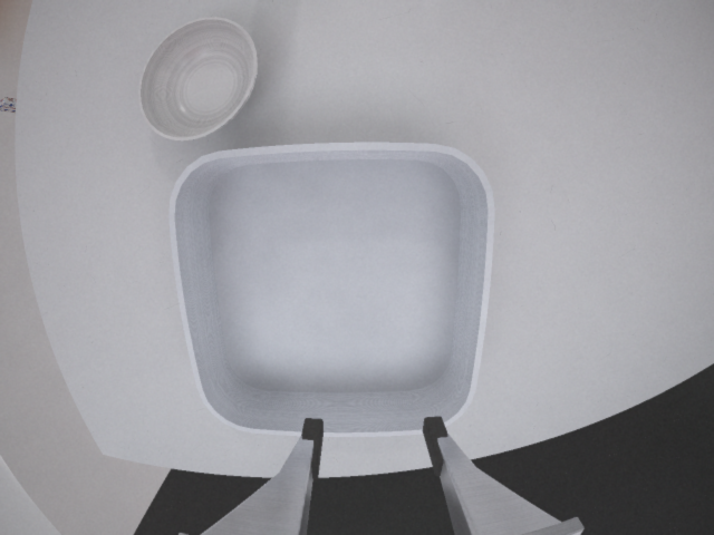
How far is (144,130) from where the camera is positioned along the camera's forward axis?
1.032ft

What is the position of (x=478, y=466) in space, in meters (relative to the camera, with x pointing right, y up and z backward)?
(0.275, -0.453, -0.619)

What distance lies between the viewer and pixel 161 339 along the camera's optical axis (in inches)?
14.76

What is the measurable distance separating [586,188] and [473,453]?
404 mm

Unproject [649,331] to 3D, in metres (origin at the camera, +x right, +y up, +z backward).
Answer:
(0.482, -0.106, -0.383)

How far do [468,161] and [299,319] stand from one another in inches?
9.54

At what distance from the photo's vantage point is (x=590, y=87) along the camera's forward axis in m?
0.30

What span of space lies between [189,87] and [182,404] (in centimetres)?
41.7

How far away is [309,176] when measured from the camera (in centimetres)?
32.9

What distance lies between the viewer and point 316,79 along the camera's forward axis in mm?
308

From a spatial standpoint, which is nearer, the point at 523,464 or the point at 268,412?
the point at 268,412

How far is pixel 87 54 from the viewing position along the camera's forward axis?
11.10 inches

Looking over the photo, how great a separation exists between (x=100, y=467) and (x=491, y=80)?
9.641 ft

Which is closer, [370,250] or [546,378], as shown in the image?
[370,250]

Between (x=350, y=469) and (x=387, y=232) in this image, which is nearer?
(x=387, y=232)

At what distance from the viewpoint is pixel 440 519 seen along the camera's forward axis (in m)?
0.50

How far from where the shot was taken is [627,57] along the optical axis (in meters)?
0.29
